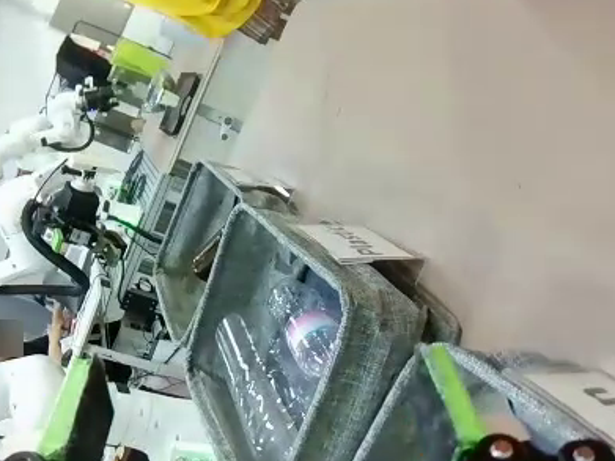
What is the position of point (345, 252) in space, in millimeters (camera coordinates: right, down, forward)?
(32, 18, 472)

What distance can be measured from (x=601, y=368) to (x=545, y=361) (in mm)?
38

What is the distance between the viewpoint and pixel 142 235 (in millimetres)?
2292

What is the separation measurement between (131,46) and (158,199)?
3.445m

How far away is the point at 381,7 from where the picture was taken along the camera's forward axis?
716 mm

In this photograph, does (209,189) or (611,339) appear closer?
(611,339)

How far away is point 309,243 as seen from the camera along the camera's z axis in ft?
1.594

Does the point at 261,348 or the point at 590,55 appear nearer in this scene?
the point at 590,55

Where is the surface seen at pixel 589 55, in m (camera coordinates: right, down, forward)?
(0.216, -0.129, 0.383)

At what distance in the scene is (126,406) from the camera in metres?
0.920

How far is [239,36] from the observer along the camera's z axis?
2.377m

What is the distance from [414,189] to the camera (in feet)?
1.764

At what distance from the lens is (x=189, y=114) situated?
2.196m

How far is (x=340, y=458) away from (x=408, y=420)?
84mm

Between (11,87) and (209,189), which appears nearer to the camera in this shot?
(209,189)

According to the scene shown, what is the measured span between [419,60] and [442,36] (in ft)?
0.132

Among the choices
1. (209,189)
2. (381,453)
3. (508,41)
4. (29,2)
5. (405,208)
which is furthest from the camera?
(29,2)

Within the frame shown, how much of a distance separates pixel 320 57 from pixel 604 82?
1.785 feet

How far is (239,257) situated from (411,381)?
349mm

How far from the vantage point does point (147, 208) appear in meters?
2.257

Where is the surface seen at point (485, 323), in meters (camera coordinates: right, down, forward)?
(0.132, 0.068, 0.405)

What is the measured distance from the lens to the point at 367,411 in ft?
1.308

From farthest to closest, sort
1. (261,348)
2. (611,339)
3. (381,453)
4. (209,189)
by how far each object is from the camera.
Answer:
(209,189) → (261,348) → (381,453) → (611,339)
